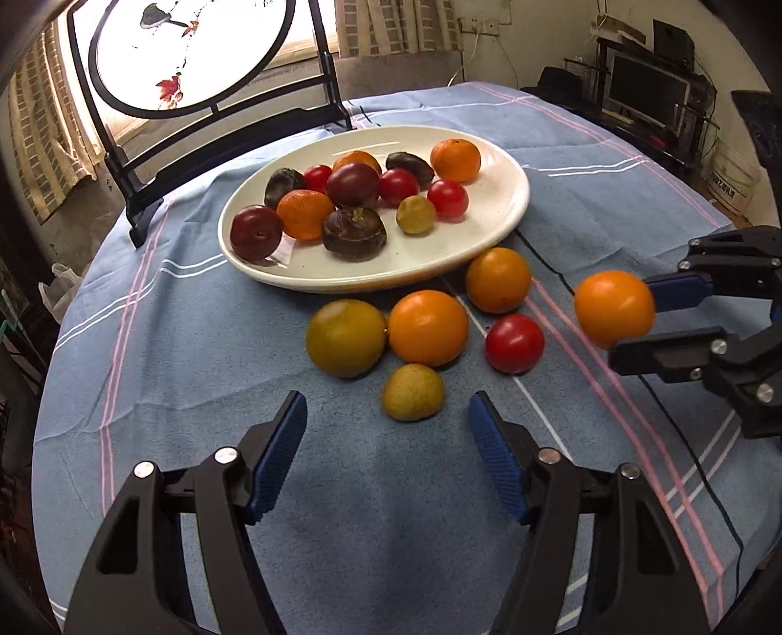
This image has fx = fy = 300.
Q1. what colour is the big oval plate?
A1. the oval plate is white.

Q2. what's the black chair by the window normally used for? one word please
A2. sitting

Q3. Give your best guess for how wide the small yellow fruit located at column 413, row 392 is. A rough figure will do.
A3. I'd estimate 3 cm.

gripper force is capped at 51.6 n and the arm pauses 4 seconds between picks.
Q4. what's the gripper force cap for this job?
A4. 51.6 n

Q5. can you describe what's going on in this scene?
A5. a table with a striped cloth has an oval plate of small fruits on it, with a few more fruits lying in front. black gripper jaws reach in from the bottom, and another gripper on the right is holding a round orange fruit. there's a window with curtains and a dark stand with a screen in the background.

